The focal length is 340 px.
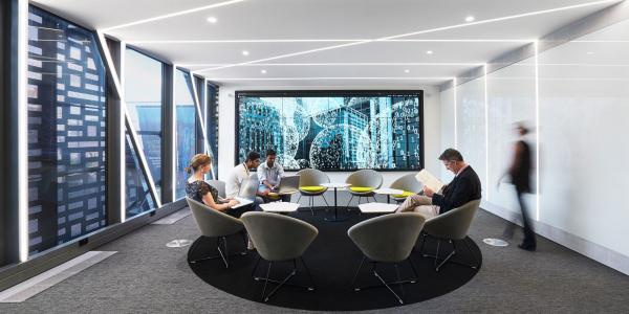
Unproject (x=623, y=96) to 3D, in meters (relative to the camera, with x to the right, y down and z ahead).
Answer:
(3.35, -0.65, 3.64)

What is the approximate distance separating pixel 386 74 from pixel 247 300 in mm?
6165

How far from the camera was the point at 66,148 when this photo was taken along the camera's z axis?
423cm

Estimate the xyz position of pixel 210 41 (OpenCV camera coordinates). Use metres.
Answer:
(-1.62, -1.80, 5.22)

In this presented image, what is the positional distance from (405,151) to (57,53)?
768 centimetres

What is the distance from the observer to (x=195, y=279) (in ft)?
11.4

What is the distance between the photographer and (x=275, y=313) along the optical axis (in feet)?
9.13

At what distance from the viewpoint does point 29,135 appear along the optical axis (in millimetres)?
3672

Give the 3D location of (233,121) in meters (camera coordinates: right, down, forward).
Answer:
(-2.23, -0.96, 9.21)

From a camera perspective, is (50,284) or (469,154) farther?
(469,154)

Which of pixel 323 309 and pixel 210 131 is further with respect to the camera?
pixel 210 131

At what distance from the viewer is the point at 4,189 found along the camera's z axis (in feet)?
11.1

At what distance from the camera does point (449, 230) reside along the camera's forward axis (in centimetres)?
362

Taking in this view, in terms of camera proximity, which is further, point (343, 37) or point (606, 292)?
point (343, 37)

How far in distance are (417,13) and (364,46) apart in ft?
4.88

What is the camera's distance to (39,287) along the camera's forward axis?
10.8 feet

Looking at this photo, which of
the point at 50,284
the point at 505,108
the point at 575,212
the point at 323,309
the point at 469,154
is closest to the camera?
the point at 323,309

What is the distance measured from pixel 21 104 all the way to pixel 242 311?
312 cm

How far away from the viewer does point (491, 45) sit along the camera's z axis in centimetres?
548

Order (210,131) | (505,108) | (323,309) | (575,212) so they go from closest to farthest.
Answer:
(323,309)
(575,212)
(505,108)
(210,131)

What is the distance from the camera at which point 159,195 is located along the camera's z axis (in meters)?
6.59

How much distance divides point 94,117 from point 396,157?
7006mm

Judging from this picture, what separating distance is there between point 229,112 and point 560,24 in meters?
7.37
